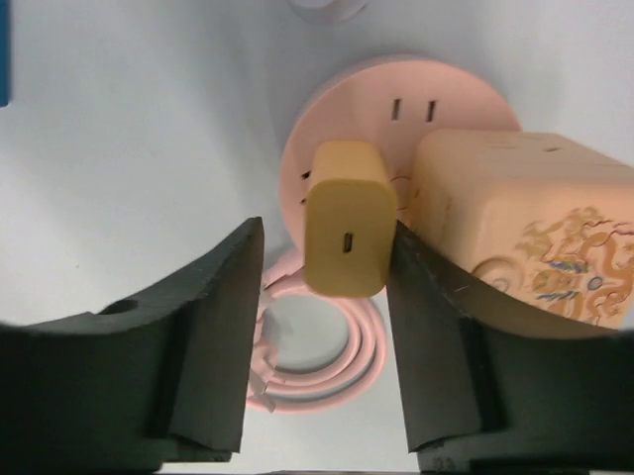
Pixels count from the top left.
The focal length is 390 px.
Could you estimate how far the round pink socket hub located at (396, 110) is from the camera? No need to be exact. approximately 15 cm
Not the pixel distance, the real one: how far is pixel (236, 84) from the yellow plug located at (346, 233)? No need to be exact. approximately 9 cm
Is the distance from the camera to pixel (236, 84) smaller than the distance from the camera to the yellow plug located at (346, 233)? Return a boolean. false
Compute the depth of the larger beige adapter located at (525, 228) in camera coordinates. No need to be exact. approximately 10 cm
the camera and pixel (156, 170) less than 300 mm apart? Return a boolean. true
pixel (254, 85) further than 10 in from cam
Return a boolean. false
